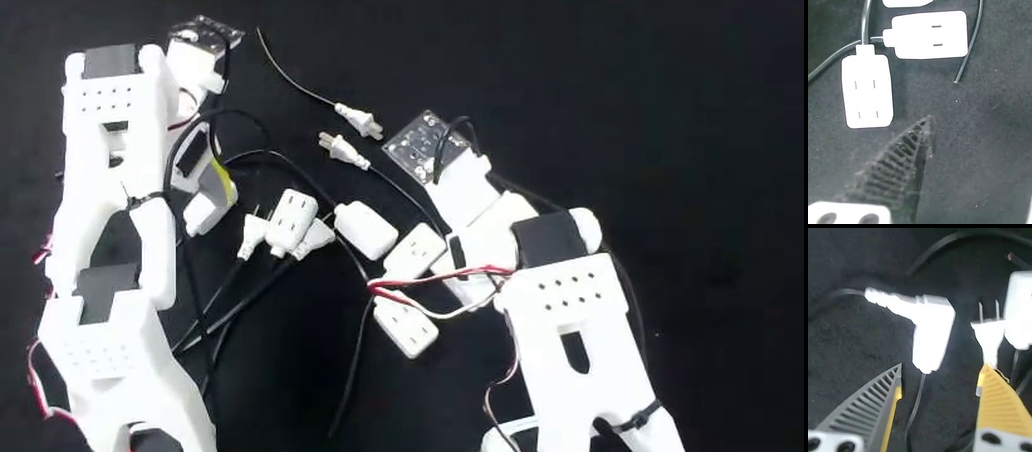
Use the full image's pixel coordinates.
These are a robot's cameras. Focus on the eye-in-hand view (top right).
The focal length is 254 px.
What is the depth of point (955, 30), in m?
0.170
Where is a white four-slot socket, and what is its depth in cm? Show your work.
Pixel: (867, 90)
Edge pixels: (864, 45), (869, 127)
Size in the image = √((869 - 864)² + (127 - 45)²) = 82 px
Actual size ≈ 5.6 cm
Distance from the camera = focal length × actual size / size in the image = 254 × 5.6 / 82 = 17.3 cm
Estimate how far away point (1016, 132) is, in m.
0.213
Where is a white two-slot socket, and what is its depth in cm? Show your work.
Pixel: (926, 35)
Edge pixels: (883, 38), (967, 33)
Size in the image = √((967 - 883)² + (38 - 33)²) = 84 px
Actual size ≈ 5.6 cm
Distance from the camera = focal length × actual size / size in the image = 254 × 5.6 / 84 = 16.9 cm
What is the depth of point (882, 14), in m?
0.180
